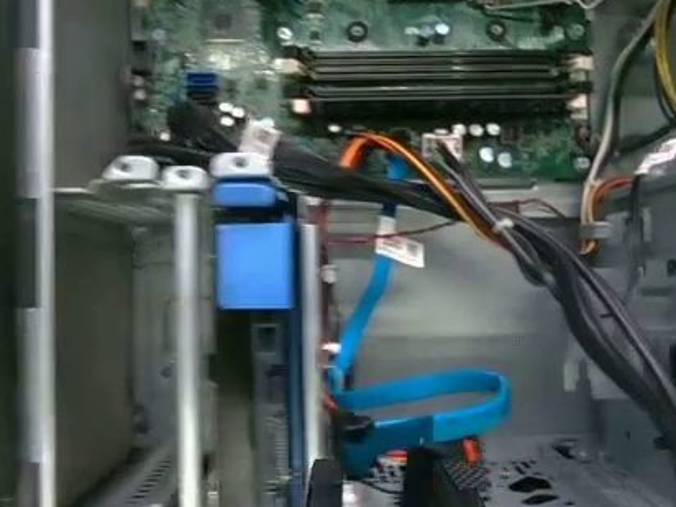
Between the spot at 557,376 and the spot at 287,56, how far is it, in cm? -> 22.4 centimetres
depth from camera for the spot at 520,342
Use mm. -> 358 millimetres
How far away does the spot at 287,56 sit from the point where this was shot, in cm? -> 32.8 centimetres
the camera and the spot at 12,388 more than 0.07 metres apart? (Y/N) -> Y
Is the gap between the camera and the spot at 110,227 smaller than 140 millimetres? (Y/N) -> N
